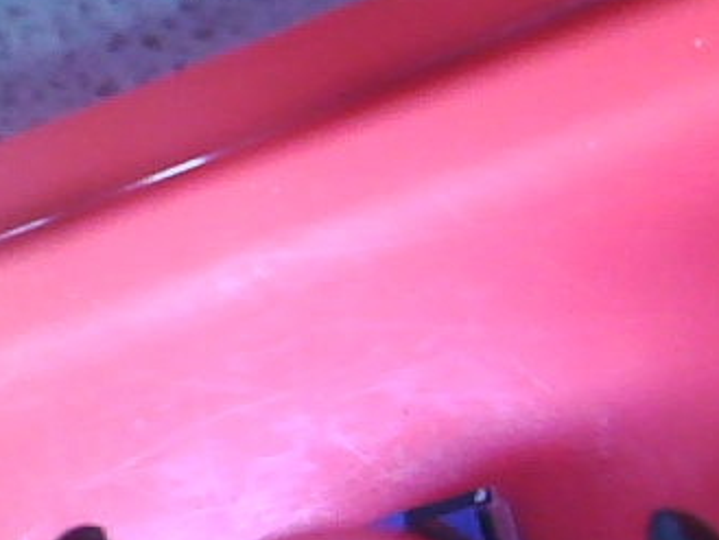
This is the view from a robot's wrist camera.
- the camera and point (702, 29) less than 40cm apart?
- yes
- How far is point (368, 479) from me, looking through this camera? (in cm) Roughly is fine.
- 17cm
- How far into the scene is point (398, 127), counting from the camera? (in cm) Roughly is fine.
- 18cm
